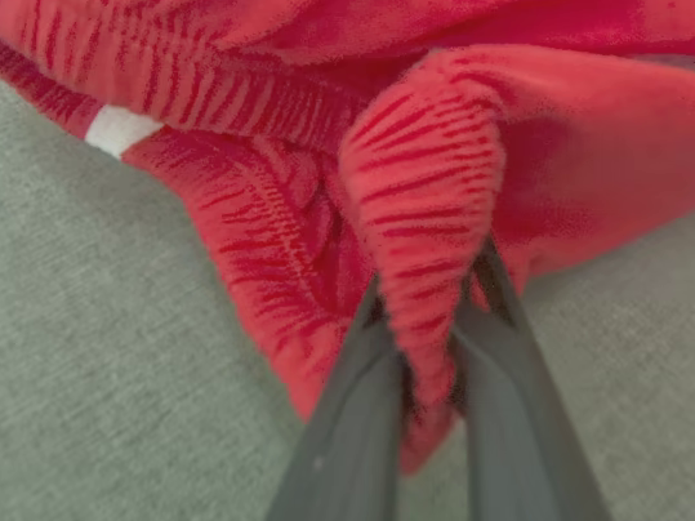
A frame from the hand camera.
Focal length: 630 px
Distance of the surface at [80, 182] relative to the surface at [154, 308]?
I'd say 4.6 cm.

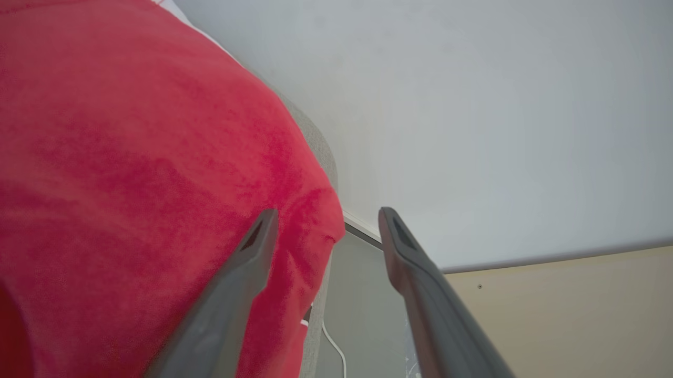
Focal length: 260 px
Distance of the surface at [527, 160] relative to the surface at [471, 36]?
I'd say 24.5 cm.

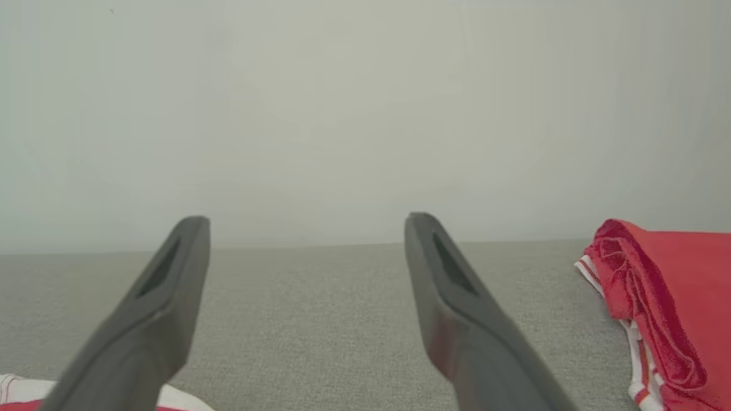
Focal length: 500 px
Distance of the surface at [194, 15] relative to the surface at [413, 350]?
I'd say 44.3 cm.

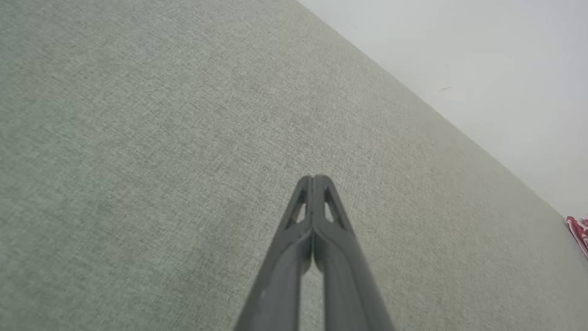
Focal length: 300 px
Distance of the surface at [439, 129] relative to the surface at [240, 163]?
I'd say 31.2 cm.

